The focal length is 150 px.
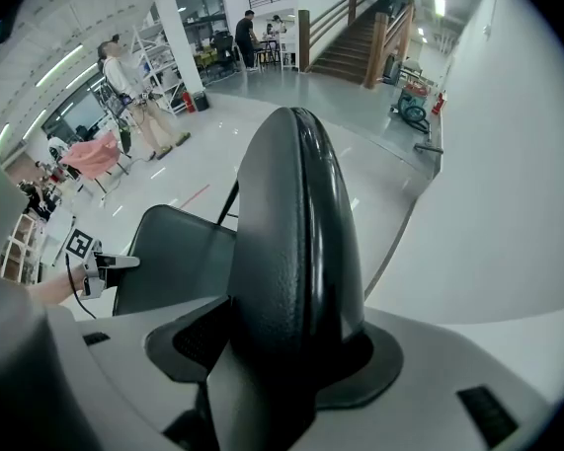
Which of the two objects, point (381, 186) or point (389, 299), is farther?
point (381, 186)

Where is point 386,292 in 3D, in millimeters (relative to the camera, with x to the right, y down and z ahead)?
(486, 308, 584)

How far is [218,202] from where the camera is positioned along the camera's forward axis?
3.667ft

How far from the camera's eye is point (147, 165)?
1.49 m

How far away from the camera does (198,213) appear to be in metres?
1.08

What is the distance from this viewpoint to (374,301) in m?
0.61

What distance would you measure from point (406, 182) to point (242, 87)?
254.3 centimetres

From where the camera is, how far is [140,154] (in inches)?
65.38

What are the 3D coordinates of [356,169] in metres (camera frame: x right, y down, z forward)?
(0.664, -0.499, 1.222)

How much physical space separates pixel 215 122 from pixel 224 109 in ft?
1.34

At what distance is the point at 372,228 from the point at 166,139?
2.87 m

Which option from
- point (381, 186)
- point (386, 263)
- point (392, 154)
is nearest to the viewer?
point (386, 263)

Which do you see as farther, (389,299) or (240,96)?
(240,96)

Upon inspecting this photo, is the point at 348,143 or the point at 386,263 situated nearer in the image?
the point at 386,263

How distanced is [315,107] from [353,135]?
569 millimetres

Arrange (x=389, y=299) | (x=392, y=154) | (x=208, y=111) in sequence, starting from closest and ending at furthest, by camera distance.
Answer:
(x=389, y=299), (x=392, y=154), (x=208, y=111)

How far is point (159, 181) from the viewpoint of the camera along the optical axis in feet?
4.28

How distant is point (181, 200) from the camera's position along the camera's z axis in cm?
115.0

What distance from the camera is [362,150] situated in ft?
3.57

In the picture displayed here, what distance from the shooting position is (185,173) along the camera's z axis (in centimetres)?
131.5

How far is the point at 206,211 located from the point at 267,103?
1358 mm

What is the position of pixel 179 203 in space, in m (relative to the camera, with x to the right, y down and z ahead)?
(-0.900, -0.192, 1.136)

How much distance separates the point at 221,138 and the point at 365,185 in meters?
1.63
